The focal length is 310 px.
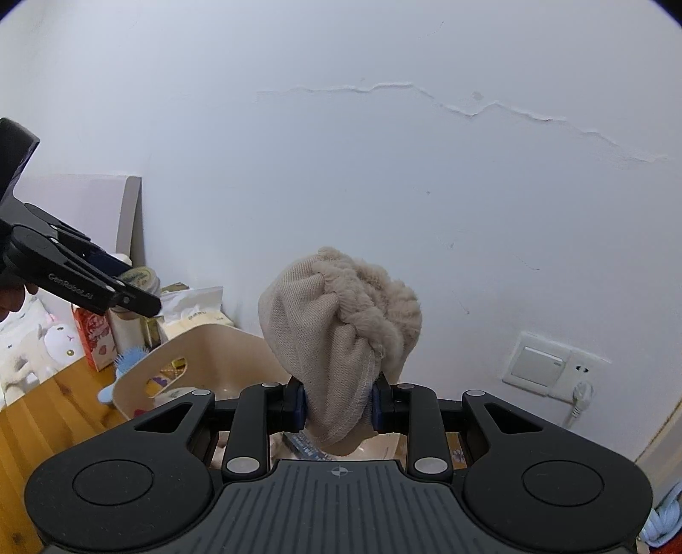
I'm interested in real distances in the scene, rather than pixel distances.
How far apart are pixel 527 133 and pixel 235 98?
448 mm

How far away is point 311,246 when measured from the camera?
0.48 metres

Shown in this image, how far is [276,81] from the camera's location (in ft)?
1.31

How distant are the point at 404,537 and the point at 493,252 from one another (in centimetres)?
41.4

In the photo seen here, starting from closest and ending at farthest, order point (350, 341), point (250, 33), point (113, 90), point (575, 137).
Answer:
point (350, 341), point (575, 137), point (250, 33), point (113, 90)

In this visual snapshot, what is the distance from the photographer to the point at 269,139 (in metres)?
0.44

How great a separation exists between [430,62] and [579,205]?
0.27m

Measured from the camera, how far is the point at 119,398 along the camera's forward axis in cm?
26.6

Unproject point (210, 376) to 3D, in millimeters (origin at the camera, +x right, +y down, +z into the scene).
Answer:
(-183, 119, 423)

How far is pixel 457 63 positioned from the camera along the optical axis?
0.31m

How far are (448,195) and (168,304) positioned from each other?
457 millimetres

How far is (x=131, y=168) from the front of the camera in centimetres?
56.9

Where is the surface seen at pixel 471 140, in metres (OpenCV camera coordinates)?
(0.175, -0.199, 0.344)

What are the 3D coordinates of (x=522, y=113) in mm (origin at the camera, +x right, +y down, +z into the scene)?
(240, -232, 303)

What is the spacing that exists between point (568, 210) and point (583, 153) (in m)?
0.08

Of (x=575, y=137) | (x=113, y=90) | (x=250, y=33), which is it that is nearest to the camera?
(x=575, y=137)

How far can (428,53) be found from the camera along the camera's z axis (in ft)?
1.03

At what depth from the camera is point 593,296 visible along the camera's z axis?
1.100 ft

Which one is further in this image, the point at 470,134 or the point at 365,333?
the point at 470,134

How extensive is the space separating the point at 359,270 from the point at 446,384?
419 millimetres

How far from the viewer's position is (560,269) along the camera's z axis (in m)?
0.35

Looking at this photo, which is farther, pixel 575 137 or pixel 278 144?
pixel 278 144
